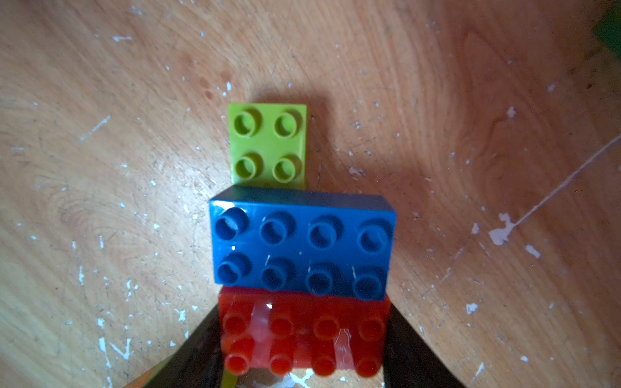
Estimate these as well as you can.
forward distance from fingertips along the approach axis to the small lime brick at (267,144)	24 millimetres.
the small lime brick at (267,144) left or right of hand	Left.
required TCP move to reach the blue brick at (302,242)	Left by 1 millimetre, up by 39 millimetres, back by 3 millimetres.
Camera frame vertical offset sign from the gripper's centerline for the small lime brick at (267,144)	Up.
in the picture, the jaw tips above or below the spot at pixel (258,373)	Above.
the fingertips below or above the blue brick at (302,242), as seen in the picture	Below.
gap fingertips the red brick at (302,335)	16 millimetres.
